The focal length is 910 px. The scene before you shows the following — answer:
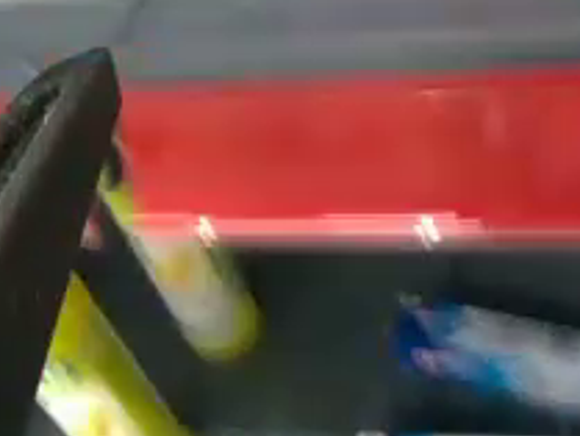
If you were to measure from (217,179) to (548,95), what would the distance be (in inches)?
3.20

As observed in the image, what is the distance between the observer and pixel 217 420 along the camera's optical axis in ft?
2.165

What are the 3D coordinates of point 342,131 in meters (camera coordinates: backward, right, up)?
(-0.208, 0.012, 0.020)

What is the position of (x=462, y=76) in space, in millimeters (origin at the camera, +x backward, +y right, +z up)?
(-197, 38, 31)

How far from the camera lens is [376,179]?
0.207 m

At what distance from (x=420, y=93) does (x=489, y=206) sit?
3.0 cm

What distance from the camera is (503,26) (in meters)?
0.197

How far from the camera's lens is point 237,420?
2.146ft

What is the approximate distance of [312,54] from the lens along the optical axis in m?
0.211

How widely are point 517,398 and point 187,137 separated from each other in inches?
16.16

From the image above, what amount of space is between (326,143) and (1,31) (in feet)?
0.359

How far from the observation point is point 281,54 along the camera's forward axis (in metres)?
0.215

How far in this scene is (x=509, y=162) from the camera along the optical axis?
0.641ft

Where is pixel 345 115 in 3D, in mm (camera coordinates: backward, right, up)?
(-206, 13, 24)

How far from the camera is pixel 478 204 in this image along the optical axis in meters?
0.201

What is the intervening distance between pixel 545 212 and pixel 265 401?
18.87 inches

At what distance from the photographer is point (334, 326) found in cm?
65.5

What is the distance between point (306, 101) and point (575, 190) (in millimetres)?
64
